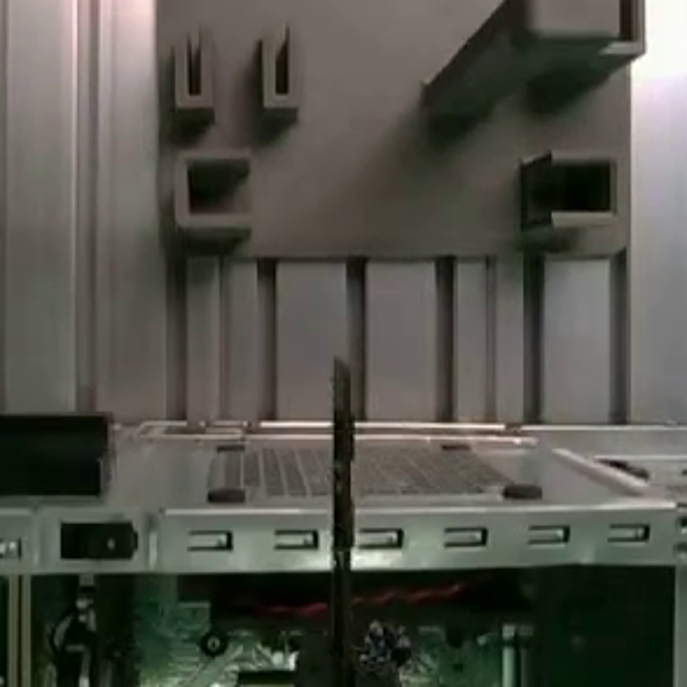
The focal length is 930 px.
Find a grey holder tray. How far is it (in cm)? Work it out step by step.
Position in the image: (400, 5)
Endpoints: (159, 8), (641, 1)
Apparent size = √((641 − 159)² + (8 − 1)²) = 482 px
Physical size ≈ 20.1 cm
Depth = focal length × physical size ÷ apparent size = 930 × 20.1 ÷ 482 = 38.8 cm
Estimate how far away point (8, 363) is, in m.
0.403
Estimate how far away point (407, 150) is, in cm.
40.6
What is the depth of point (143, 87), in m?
0.406
